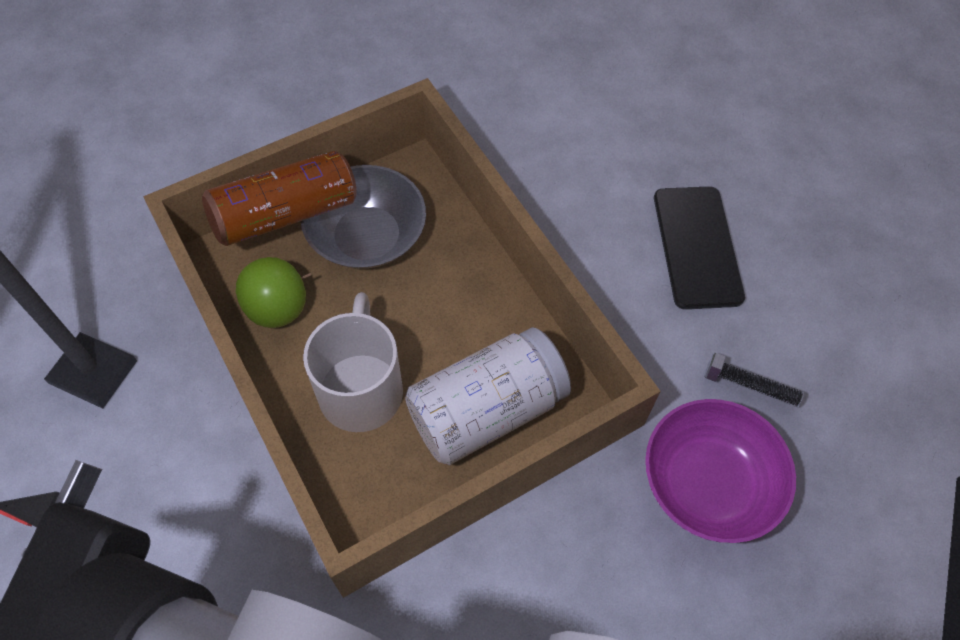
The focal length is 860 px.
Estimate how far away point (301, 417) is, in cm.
77.4
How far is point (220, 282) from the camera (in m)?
0.84
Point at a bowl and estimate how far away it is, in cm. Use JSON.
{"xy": [370, 221], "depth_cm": 87.2}
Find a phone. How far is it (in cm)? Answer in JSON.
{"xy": [698, 248], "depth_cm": 86.1}
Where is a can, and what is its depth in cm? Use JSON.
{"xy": [279, 197], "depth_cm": 78.2}
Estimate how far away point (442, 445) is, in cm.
70.1
